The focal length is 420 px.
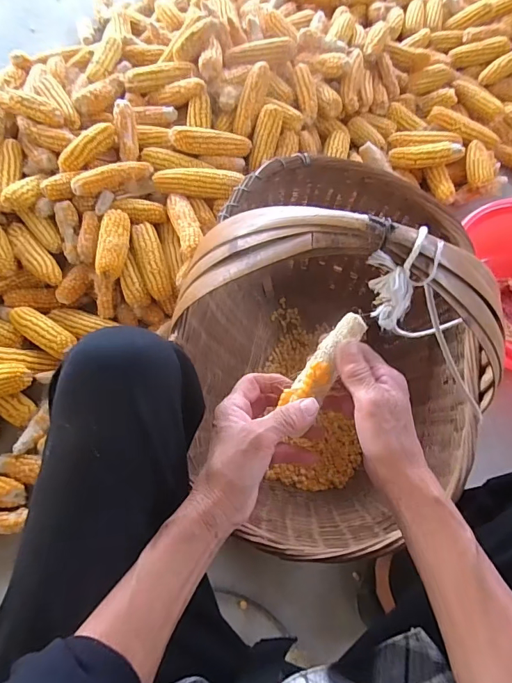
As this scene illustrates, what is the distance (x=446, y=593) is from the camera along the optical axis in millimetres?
289

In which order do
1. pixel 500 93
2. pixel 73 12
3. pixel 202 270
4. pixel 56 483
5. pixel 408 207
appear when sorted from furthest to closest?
pixel 73 12
pixel 500 93
pixel 408 207
pixel 202 270
pixel 56 483

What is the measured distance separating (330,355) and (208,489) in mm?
148

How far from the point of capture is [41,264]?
0.79m

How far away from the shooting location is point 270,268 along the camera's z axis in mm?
783

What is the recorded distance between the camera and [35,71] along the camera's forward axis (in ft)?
3.22

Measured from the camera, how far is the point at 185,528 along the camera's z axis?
11.81 inches

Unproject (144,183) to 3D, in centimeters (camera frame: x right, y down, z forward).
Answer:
(-22.4, -31.6, 85.1)

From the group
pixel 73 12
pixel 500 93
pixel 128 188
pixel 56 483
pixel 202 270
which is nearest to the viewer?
pixel 56 483

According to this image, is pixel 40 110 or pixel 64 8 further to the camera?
pixel 64 8

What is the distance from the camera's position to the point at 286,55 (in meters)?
0.96

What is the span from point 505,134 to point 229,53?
688 mm

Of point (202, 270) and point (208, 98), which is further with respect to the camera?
point (208, 98)

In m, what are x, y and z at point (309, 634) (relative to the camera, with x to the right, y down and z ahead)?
(0.081, 0.440, 0.637)

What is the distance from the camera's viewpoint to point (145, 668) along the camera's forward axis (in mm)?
267

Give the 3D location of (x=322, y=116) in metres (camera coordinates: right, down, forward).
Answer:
(0.148, -0.501, 0.945)

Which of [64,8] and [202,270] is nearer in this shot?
[202,270]

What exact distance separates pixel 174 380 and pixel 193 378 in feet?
0.15

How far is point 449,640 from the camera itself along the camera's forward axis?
0.29 metres

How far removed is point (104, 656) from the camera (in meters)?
0.25

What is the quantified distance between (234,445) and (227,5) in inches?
47.02

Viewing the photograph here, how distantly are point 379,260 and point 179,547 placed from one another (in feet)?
0.94

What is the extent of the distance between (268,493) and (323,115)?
0.81m
